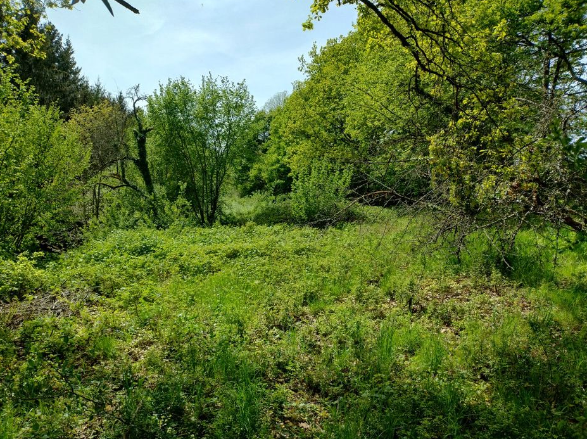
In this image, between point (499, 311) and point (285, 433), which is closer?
point (285, 433)

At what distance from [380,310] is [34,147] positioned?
35.8 ft

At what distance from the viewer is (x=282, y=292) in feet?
21.3

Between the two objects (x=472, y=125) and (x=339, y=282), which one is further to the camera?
(x=339, y=282)

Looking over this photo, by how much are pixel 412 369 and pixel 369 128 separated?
1389 centimetres

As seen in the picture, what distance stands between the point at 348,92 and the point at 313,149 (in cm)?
387

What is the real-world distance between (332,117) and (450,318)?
663 inches

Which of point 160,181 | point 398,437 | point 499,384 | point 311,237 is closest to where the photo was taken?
point 398,437

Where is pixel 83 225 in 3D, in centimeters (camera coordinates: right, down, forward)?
(-819, 22, 1284)

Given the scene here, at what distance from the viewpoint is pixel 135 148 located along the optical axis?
21.9 meters

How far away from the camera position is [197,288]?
6.89 m

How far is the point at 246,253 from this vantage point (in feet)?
31.6

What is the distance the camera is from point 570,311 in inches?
206

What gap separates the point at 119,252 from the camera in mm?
9573

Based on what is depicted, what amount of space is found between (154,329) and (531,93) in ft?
23.8

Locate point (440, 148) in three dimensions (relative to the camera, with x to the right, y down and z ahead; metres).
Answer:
(2.23, -1.08, 4.98)

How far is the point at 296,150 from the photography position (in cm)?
2182

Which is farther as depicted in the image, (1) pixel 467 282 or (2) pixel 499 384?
(1) pixel 467 282

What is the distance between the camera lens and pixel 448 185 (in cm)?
562

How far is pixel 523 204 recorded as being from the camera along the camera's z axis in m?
5.11

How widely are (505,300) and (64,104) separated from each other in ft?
111

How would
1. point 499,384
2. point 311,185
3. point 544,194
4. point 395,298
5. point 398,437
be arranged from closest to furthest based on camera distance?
point 398,437 → point 499,384 → point 544,194 → point 395,298 → point 311,185

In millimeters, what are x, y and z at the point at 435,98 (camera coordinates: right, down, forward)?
(2639, -2240, 6066)
